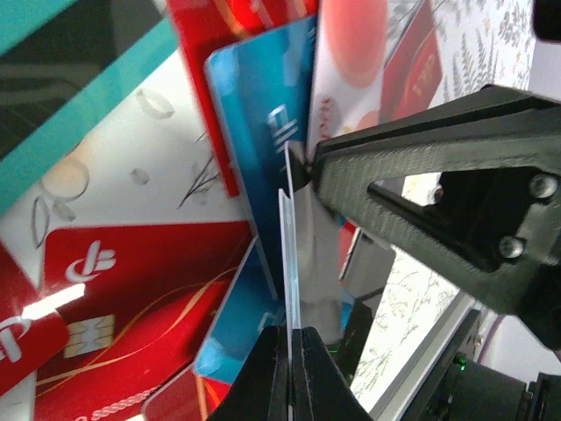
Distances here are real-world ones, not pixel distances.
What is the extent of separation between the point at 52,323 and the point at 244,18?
0.09 m

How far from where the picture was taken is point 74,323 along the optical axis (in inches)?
3.34

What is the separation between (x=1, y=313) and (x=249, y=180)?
68 mm

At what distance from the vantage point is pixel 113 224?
0.288ft

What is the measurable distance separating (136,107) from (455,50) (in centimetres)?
22.1

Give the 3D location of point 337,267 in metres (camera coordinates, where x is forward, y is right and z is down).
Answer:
(0.153, 0.023, 0.023)

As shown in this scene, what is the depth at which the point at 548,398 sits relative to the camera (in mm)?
304

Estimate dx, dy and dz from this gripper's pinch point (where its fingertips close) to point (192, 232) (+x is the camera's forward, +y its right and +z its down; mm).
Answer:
(11, -27, -28)

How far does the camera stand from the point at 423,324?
0.30m

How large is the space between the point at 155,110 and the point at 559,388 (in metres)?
0.37

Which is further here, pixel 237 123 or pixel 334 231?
pixel 334 231

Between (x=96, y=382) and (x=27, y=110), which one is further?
(x=96, y=382)

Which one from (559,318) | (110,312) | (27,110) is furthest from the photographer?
(559,318)

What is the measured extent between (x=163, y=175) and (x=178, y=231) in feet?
0.05

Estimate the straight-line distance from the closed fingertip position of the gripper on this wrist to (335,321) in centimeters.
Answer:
6.6

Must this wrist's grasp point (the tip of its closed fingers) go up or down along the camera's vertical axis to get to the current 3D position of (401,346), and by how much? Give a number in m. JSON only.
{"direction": "down", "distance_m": 0.064}

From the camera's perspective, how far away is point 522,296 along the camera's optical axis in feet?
0.40

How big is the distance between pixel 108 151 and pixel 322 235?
8.1 cm

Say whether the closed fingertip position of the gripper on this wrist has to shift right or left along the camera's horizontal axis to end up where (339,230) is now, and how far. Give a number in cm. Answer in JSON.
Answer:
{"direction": "right", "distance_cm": 2.1}

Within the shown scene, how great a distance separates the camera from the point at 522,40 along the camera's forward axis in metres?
0.38

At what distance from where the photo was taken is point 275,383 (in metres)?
0.07

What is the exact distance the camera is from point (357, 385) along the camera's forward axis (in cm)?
22.0

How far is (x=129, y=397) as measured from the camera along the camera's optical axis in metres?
0.10

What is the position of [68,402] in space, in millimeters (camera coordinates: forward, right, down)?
(88, -49, 44)

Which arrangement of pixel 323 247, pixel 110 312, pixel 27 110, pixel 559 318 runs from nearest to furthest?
1. pixel 27 110
2. pixel 110 312
3. pixel 559 318
4. pixel 323 247

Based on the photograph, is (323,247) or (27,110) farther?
(323,247)

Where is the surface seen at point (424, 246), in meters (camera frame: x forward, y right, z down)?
(0.122, 0.047, 0.011)
